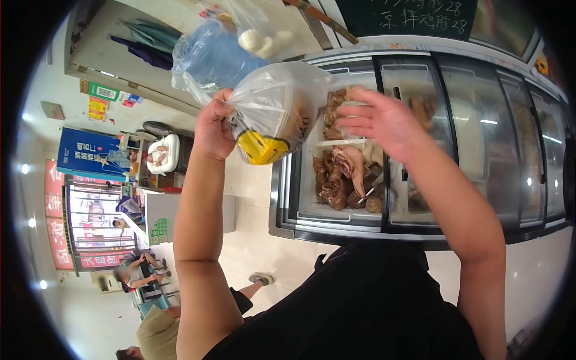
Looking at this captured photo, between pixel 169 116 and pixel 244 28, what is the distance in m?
1.273

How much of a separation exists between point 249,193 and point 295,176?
109.2 cm

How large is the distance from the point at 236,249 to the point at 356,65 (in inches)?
76.55

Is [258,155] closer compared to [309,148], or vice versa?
[258,155]

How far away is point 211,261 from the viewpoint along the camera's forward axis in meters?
0.331

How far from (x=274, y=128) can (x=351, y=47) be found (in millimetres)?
674

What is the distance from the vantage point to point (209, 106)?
0.227 meters

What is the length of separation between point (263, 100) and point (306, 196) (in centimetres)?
61.7

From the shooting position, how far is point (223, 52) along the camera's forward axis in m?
0.478

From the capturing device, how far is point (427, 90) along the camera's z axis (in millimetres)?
623

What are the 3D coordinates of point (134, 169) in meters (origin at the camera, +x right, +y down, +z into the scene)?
(-2.257, -0.130, 1.807)

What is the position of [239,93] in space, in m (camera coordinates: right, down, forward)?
(-0.081, -0.119, 0.229)

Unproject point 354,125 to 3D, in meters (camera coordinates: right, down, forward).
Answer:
(0.101, -0.093, 0.304)

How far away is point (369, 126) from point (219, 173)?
0.275m

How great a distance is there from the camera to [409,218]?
22.50 inches

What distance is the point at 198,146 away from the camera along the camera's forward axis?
25.4 centimetres

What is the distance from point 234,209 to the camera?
1.850 metres

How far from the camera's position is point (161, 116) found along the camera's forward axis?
4.221ft

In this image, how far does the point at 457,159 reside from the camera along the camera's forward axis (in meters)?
0.437
